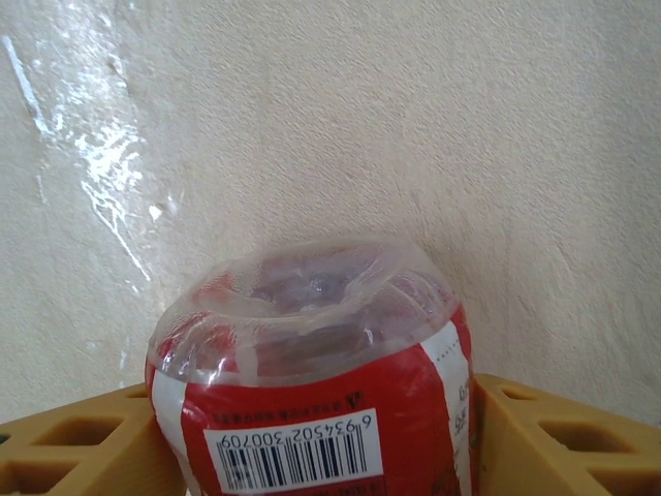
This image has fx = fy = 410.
The camera sees point 605,412 at a depth of seven centimetres.
The estimated depth of point 166,66 from the camera is eleven centimetres.
Point 274,265 lies at a distance from point 577,286 of about eight centimetres.
